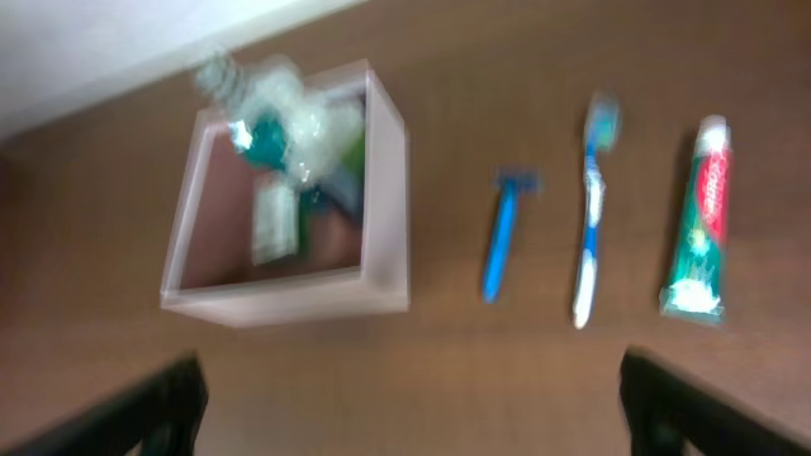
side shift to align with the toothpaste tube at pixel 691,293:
19.9 centimeters to the right.
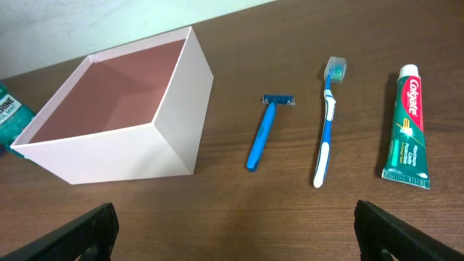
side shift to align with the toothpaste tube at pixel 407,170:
15.3 centimeters to the right.
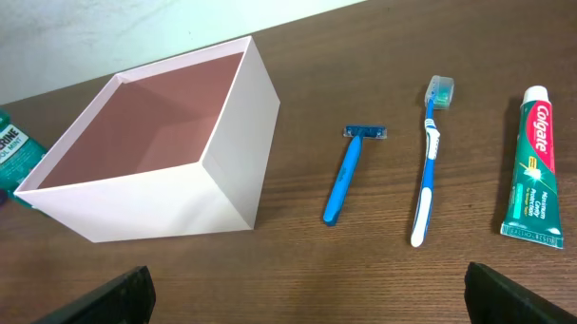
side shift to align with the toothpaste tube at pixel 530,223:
15.1 centimeters to the right.
